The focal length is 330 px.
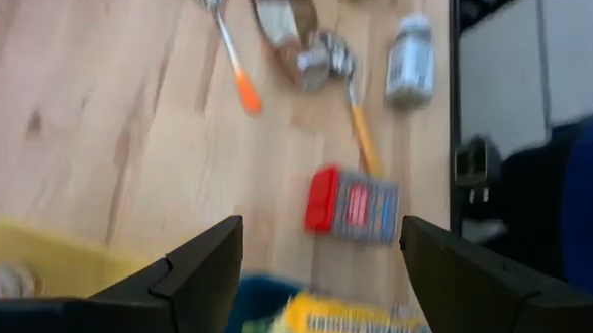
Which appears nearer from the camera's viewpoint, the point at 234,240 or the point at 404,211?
the point at 234,240

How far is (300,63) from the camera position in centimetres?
33.7

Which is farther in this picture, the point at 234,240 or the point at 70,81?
the point at 70,81

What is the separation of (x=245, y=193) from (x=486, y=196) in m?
0.290

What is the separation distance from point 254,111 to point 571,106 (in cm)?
256.0

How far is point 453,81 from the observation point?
0.466 m

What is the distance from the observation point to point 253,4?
36.3 centimetres

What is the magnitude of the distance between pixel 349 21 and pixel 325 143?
168mm

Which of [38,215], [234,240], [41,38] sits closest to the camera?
[234,240]

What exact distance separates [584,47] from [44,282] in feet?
10.395

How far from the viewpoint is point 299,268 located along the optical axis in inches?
12.78

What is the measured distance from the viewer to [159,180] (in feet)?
0.951

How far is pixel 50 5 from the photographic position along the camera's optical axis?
28.3cm

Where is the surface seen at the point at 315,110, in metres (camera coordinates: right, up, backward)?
(0.022, 0.062, -0.367)

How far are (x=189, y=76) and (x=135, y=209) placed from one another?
136mm

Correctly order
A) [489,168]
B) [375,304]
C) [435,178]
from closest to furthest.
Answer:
[375,304], [489,168], [435,178]

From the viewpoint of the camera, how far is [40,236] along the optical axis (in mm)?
248

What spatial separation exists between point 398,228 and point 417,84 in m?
0.168

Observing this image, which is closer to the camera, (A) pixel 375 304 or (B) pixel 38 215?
(B) pixel 38 215

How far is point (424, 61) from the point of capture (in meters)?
0.390

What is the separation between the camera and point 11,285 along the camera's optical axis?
193 mm

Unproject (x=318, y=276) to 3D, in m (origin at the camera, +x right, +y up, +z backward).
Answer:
(0.023, -0.113, -0.331)

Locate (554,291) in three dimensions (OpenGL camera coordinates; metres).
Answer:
(0.048, -0.023, -0.060)
